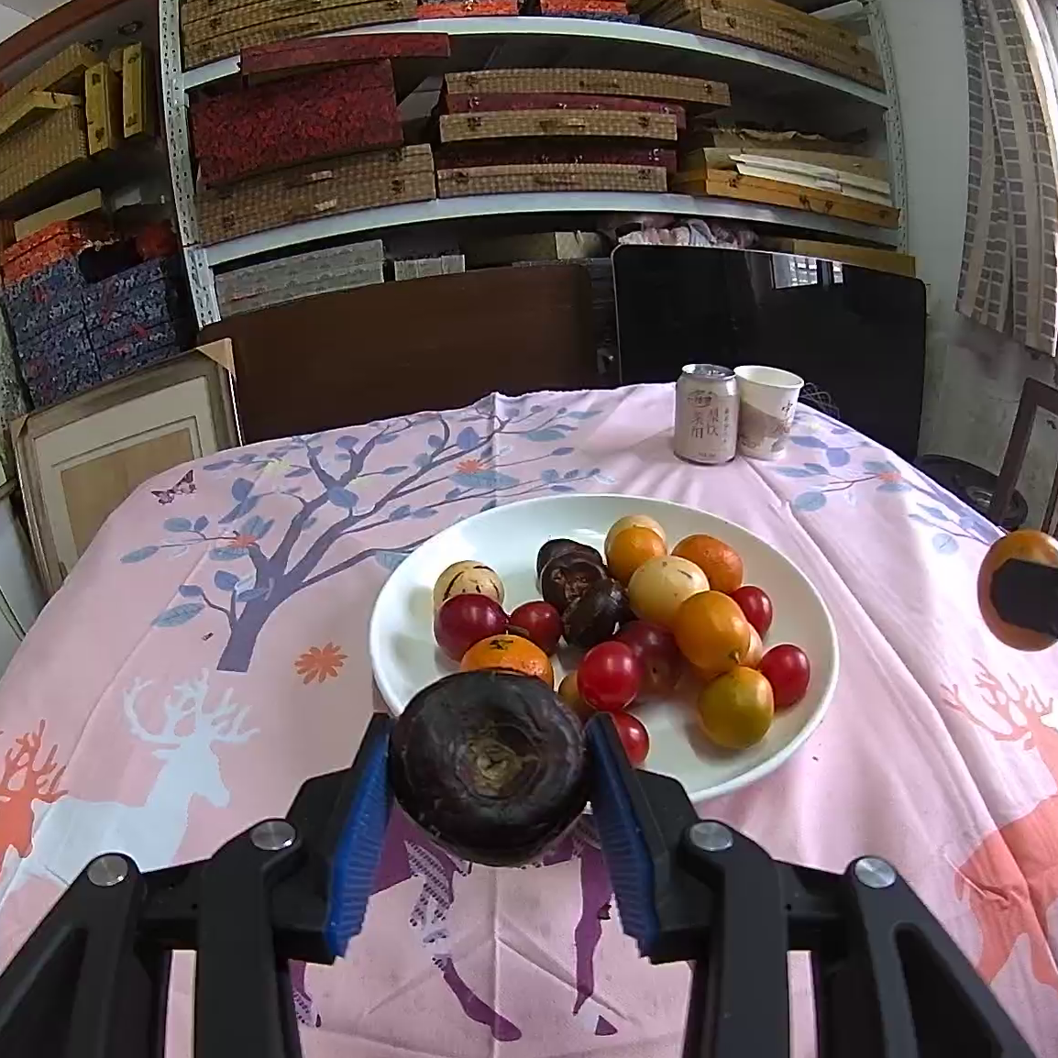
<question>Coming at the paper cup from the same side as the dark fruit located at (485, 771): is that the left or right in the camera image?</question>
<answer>left</answer>
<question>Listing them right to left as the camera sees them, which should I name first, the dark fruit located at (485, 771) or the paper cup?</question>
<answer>the paper cup</answer>
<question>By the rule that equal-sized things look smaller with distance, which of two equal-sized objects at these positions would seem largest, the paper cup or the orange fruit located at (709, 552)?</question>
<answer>the orange fruit</answer>
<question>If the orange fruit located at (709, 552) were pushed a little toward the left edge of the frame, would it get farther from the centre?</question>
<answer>no</answer>
